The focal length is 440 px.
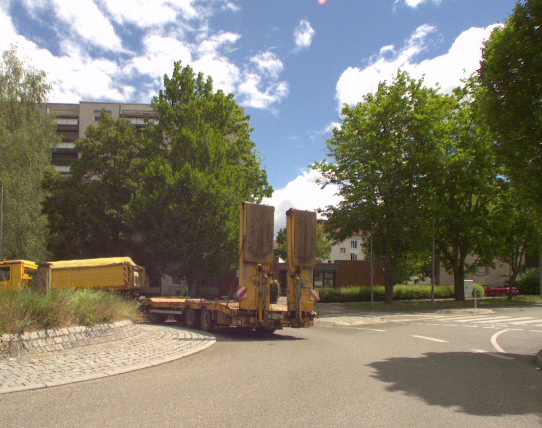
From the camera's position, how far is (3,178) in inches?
1019

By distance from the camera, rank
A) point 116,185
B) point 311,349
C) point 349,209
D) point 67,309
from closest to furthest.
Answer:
point 67,309 → point 311,349 → point 116,185 → point 349,209

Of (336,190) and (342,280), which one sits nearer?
(336,190)

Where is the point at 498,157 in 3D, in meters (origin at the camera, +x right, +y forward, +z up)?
(4.95, 11.44, 1.18)

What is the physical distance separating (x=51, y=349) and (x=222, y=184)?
59.3 feet

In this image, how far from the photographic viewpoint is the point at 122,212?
85.9ft

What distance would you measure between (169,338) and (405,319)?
14255 millimetres

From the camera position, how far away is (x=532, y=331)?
15.4 m

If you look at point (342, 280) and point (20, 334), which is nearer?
point (20, 334)

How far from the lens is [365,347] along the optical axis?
34.5 feet

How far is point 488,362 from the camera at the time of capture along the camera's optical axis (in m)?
9.00

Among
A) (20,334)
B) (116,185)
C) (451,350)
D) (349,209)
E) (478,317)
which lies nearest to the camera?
(20,334)

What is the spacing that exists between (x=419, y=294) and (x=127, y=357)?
123ft

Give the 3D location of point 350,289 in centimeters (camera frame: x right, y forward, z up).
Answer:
(610, 3781, -628)

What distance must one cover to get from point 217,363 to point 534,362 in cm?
613

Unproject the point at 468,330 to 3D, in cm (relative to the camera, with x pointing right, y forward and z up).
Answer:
(623, 1560, -385)

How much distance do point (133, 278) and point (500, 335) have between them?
13841mm

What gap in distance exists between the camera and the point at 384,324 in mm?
18435

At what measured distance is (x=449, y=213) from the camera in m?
34.2

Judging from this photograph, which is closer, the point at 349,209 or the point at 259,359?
the point at 259,359

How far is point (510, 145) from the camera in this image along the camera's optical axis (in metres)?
10.7

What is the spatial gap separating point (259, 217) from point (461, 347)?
18.7 ft

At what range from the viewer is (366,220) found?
101 feet
